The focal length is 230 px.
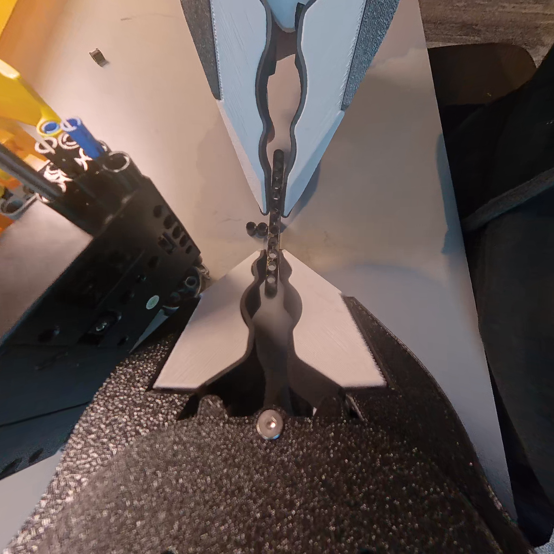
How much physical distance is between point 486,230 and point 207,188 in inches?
7.92

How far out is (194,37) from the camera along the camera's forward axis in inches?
4.13

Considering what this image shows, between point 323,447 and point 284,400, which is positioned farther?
point 284,400

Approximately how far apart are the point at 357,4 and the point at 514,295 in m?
0.175

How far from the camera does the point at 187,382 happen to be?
0.212 ft

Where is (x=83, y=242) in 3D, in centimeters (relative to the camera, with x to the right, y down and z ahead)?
(-5.5, -1.0, 6.6)

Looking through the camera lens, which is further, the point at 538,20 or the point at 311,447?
the point at 538,20

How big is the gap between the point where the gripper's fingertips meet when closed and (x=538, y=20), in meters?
2.246

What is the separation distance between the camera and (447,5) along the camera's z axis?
1.243 meters

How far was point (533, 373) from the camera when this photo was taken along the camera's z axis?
0.136m

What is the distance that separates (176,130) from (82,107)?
0.257ft

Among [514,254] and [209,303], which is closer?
[209,303]

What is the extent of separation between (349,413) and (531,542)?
1.056 ft

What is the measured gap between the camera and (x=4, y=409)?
66 millimetres

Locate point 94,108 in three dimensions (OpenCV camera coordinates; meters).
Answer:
(-0.148, -0.137, 0.189)

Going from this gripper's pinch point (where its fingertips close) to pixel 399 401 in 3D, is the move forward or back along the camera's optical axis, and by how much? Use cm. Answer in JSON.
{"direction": "back", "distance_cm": 9.2}

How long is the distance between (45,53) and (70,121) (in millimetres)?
253

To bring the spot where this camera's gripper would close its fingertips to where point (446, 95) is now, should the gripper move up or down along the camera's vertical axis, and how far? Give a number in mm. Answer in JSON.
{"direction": "up", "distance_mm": 210}

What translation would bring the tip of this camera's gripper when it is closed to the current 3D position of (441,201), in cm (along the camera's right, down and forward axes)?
(13.0, -4.5, 3.1)

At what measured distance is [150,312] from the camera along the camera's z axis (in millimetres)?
110

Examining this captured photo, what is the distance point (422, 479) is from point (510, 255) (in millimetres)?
163

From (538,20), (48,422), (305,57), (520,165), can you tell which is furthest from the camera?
(538,20)

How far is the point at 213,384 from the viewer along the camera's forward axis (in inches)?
2.53

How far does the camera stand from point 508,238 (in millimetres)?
145

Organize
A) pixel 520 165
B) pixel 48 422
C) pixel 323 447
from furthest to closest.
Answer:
pixel 520 165
pixel 48 422
pixel 323 447

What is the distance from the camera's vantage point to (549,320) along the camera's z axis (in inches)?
5.16

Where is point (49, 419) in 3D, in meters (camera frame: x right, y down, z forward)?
(-0.082, 0.051, 0.083)
